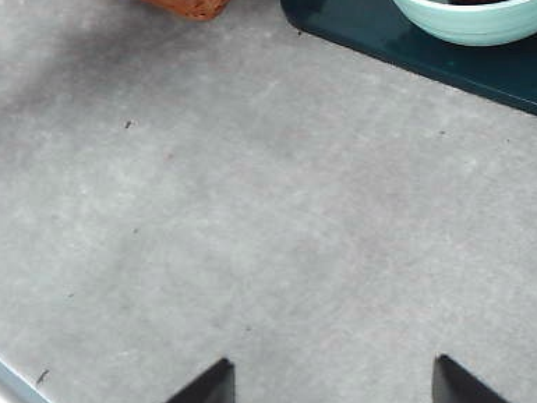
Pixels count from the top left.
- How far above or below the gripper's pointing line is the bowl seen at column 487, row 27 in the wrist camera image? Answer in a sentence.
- On the wrist cam picture, the bowl seen at column 487, row 27 is away from where the fingers aim, vertically, by 5.2 centimetres up.
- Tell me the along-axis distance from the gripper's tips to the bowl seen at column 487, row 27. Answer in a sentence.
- In the gripper's forward direction, the gap from the tips to the bowl seen at column 487, row 27 measures 20.9 centimetres.
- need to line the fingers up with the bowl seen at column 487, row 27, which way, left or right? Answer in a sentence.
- Aligning the TCP with the bowl seen at column 487, row 27 requires a shift to the right.
